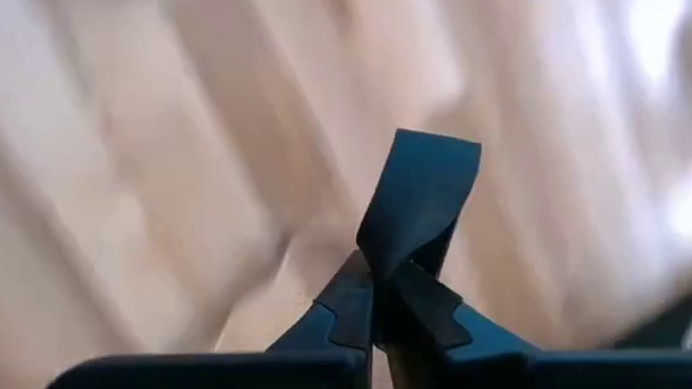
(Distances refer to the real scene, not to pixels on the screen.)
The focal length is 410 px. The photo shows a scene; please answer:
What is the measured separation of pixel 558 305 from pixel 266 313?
191mm

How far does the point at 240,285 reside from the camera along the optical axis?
0.214 m

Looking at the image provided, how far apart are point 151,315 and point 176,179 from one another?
0.071 metres

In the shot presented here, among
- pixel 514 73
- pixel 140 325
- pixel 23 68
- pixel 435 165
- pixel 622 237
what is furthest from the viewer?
pixel 622 237

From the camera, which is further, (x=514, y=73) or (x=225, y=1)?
(x=514, y=73)

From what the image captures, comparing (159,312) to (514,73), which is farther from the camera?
(514,73)

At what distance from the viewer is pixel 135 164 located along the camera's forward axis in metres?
0.193

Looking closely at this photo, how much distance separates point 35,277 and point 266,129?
5.12 inches

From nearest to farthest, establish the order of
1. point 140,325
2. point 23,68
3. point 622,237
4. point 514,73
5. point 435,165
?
point 435,165
point 23,68
point 140,325
point 514,73
point 622,237

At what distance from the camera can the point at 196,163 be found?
19.9 cm

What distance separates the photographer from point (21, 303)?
0.189 m

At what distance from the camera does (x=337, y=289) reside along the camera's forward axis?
7.9 centimetres

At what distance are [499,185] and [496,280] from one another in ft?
0.196

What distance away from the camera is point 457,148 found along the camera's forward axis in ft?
0.333

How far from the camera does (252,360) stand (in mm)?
35

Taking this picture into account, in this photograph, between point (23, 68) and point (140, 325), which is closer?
point (23, 68)

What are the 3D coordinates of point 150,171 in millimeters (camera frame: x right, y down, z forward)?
(-95, -11, 195)

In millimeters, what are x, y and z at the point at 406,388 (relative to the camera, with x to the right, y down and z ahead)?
(11, 37, 77)

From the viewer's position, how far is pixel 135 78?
0.187 metres

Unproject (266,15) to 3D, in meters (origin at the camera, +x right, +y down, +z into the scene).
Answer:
(-0.039, -0.087, 0.197)

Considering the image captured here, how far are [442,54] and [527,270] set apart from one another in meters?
0.144

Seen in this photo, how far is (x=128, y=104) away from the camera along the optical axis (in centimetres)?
18.8

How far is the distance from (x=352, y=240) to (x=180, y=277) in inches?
3.63
